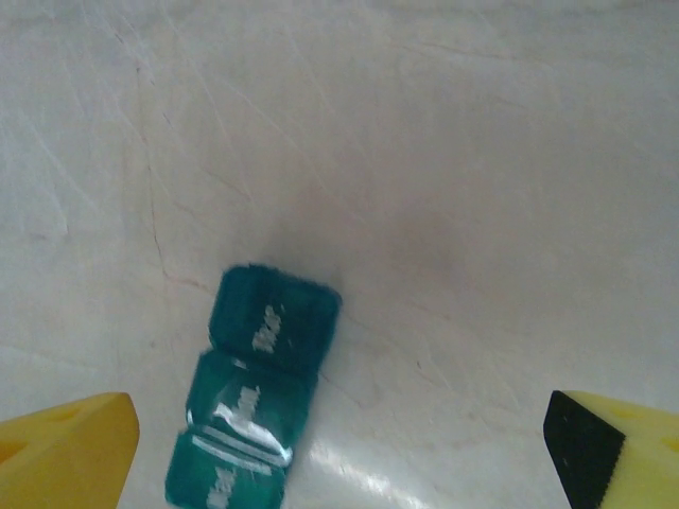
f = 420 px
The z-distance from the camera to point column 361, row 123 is 15.0 centimeters.
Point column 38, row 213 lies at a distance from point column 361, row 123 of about 14.0 centimeters.
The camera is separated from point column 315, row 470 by 15.5 centimeters.
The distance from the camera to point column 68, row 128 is 17.1 centimeters.
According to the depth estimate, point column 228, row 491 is 13.7 centimeters from the camera.
